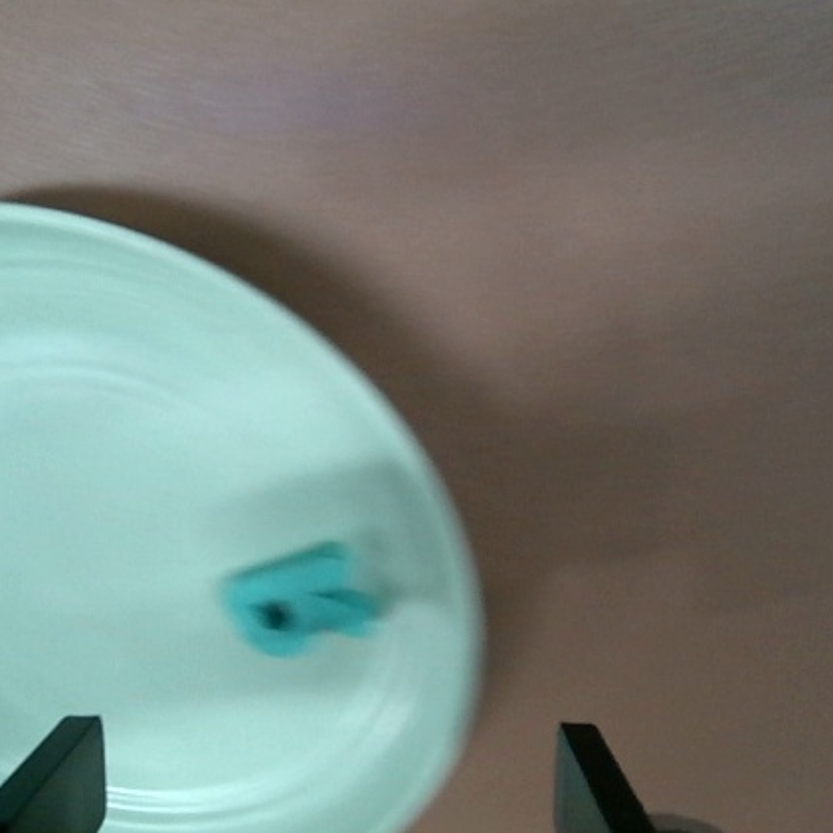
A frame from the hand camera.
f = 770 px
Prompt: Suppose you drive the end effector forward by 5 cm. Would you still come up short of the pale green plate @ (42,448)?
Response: No

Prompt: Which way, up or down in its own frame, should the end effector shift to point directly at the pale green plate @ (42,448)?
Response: Up

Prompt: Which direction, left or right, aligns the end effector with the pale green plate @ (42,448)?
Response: Left

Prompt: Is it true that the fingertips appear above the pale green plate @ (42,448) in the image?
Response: No

